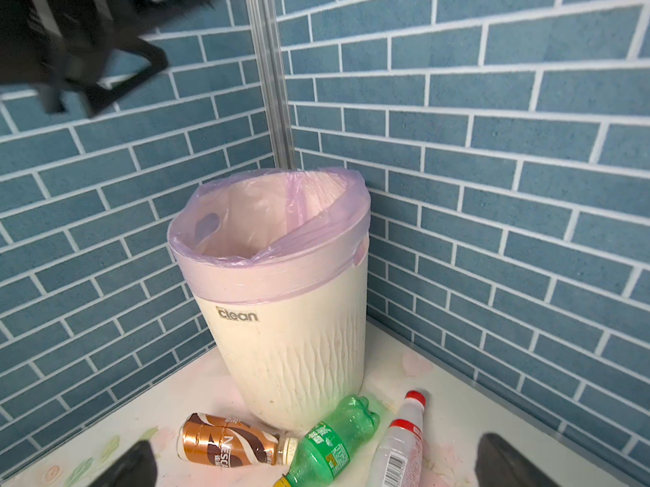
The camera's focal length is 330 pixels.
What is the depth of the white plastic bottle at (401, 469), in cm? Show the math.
Real size ≈ 5.9 cm
Endpoints: (371, 463), (420, 473)
Apparent size = √((420 − 371)² + (473 − 463)²) = 50 px
Depth = focal length × real size ÷ apparent size = 330 × 5.9 ÷ 50 = 38.9 cm
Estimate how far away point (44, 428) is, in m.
0.558
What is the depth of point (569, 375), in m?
0.428
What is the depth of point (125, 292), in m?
0.571
